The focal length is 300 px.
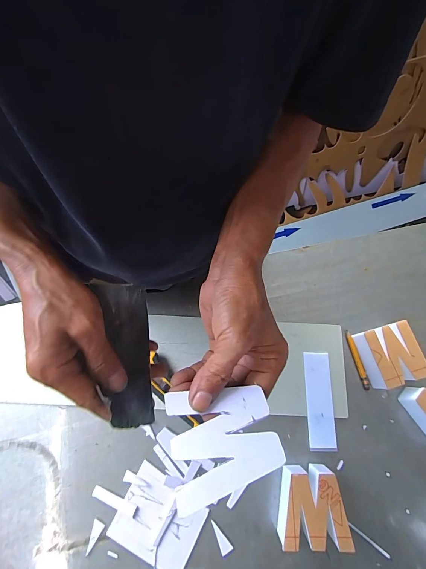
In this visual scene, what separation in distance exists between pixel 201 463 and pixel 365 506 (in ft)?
0.762

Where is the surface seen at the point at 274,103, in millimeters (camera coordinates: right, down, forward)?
(52, -152, 250)

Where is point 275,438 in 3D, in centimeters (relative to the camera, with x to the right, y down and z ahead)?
(4.7, 11.4, 22.1)

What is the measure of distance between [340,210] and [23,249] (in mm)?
1343

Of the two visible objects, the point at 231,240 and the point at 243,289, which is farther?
the point at 231,240

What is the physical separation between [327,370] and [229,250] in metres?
0.293

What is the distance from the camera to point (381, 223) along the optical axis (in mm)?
1390

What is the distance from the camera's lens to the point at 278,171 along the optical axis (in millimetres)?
295

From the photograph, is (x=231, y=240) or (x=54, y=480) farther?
(x=54, y=480)

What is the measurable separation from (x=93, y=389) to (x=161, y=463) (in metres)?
0.244

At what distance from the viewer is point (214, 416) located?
0.237 m

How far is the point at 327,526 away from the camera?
0.368 metres

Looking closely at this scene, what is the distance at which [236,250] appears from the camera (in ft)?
0.883

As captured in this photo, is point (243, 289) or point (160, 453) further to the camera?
point (160, 453)

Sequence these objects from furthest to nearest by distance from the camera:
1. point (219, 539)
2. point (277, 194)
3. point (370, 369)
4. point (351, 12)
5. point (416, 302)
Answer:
point (416, 302), point (370, 369), point (219, 539), point (277, 194), point (351, 12)

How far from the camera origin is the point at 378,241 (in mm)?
525

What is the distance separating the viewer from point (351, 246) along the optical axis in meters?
0.525

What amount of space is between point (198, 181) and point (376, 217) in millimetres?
1355

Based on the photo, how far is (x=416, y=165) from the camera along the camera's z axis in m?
1.344

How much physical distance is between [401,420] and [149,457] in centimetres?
37.5

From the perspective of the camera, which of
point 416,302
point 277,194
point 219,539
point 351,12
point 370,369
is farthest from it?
point 416,302

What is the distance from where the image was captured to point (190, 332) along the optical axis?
465 millimetres

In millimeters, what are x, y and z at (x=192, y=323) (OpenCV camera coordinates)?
(-32, 61, 467)
